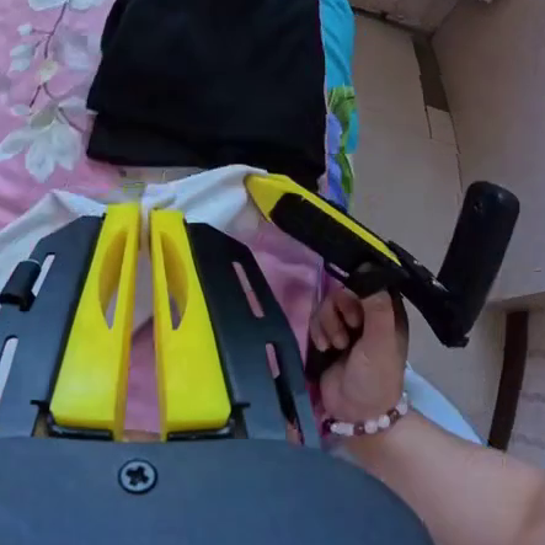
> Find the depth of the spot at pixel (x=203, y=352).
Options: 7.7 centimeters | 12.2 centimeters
7.7 centimeters
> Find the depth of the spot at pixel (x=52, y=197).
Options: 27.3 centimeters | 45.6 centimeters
27.3 centimeters
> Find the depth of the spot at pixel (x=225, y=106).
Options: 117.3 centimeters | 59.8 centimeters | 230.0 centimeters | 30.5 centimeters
30.5 centimeters
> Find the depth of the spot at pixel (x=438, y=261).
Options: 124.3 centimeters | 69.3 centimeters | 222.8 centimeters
124.3 centimeters
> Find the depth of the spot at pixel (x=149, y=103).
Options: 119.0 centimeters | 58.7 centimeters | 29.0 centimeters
29.0 centimeters
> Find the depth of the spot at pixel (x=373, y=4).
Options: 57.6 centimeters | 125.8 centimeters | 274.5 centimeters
125.8 centimeters
